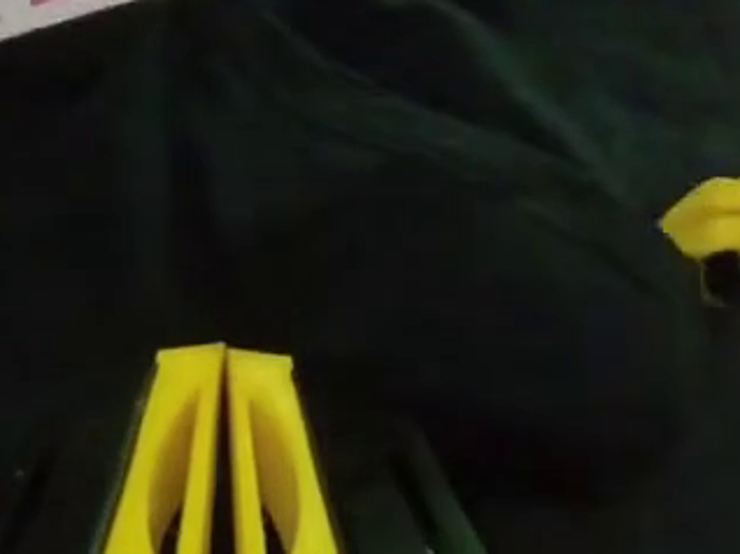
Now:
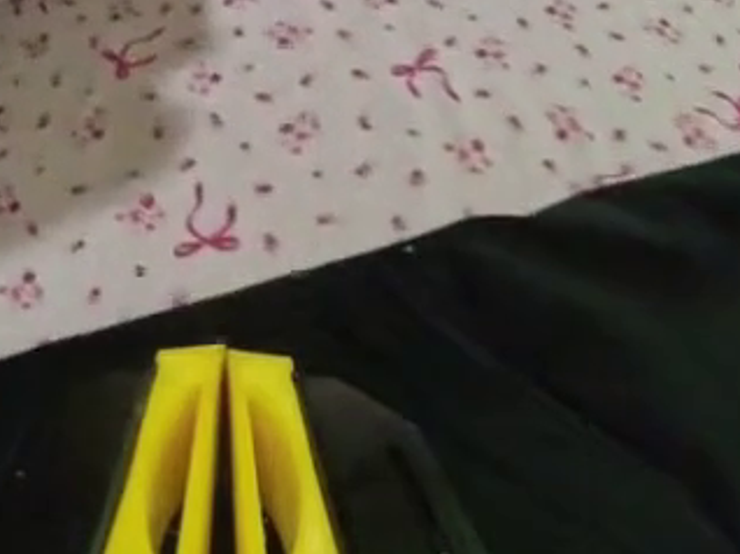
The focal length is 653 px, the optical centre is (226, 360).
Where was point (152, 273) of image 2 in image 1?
[8, 19]
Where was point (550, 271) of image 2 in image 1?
out of view
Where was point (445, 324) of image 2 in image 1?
[280, 33]
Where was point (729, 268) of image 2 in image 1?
[547, 5]
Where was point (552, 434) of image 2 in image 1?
[387, 117]
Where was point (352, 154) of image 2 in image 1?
out of view
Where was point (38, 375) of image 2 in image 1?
out of view
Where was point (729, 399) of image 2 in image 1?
[556, 100]
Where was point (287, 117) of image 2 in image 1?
out of view
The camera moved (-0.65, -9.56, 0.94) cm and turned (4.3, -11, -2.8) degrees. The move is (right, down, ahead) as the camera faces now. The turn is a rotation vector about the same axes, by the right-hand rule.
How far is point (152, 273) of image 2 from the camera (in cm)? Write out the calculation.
Same point in image 1: (8, 19)
Lens distortion: too large to triangulate
Estimated depth ≈ 26.6 cm
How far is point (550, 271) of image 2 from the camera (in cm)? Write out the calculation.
Same point in image 1: out of view, so can't triangulate
Estimated depth ≈ 22.9 cm
